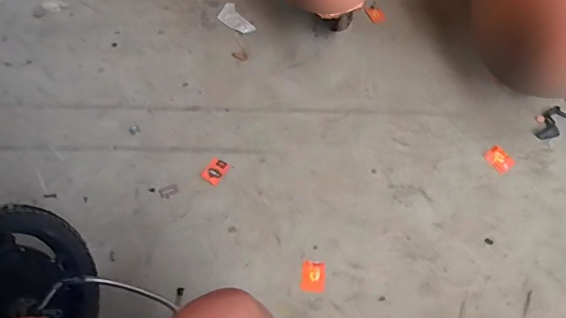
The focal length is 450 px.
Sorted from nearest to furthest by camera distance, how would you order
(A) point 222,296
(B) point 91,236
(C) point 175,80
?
(A) point 222,296 → (B) point 91,236 → (C) point 175,80

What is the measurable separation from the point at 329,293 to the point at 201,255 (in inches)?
11.87

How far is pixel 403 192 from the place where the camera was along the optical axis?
1.119m

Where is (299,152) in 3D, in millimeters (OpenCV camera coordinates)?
(43, -16, 1156)

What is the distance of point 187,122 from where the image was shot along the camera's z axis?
3.896 feet

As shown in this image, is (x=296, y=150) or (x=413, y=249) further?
(x=296, y=150)

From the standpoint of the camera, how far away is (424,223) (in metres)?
1.081

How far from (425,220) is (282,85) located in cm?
53.3

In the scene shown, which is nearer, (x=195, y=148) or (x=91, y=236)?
(x=91, y=236)

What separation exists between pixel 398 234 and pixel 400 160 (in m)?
0.206

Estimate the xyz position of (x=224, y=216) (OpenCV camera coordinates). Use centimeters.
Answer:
(-13.9, 13.7, 106.9)

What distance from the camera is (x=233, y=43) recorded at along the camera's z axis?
1315mm

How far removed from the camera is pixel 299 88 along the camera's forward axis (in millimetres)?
1270

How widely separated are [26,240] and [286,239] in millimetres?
532

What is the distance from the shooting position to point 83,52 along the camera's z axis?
48.30 inches

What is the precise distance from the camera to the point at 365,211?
1082 millimetres

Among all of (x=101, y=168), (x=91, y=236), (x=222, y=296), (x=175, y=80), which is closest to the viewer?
(x=222, y=296)

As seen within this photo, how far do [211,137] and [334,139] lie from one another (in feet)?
1.069

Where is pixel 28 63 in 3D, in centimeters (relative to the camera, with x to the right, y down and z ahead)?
(-68.9, -25.9, 120.9)

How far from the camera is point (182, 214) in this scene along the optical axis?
1067 mm

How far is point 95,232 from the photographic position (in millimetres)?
1020

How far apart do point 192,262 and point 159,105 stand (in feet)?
1.436
